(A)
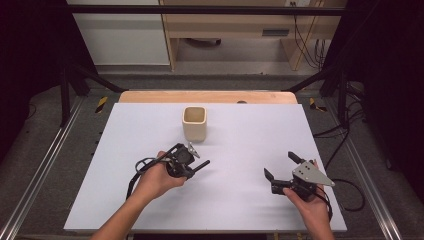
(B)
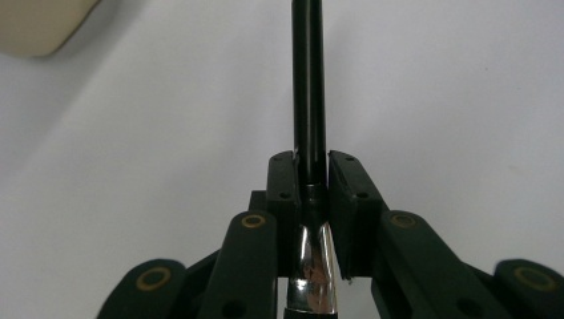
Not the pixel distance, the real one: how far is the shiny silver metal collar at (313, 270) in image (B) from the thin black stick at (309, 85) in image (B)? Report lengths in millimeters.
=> approximately 56 millimeters
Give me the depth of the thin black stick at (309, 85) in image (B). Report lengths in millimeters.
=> approximately 90 millimeters
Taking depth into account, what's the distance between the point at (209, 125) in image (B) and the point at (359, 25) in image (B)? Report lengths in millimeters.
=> approximately 96 millimeters
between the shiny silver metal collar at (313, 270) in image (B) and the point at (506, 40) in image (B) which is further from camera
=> the point at (506, 40) in image (B)
